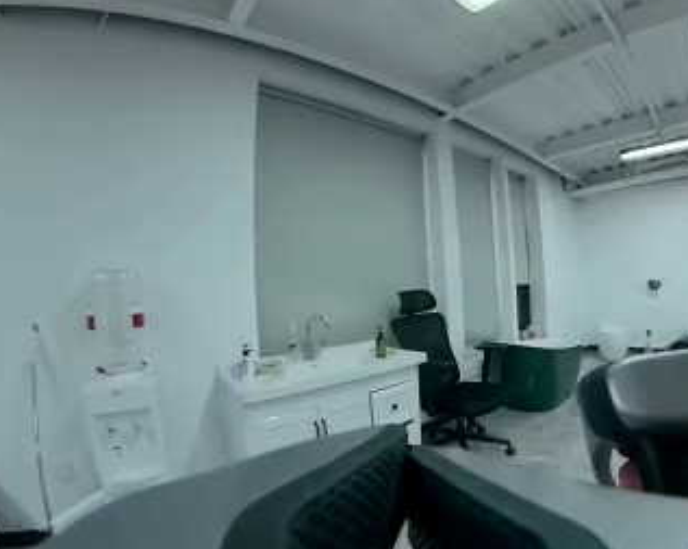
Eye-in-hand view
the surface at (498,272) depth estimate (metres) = 3.29
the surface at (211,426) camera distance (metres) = 1.64
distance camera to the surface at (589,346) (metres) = 3.99
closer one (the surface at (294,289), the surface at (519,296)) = surface at (294,289)
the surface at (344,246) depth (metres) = 2.35
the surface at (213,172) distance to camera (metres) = 1.78
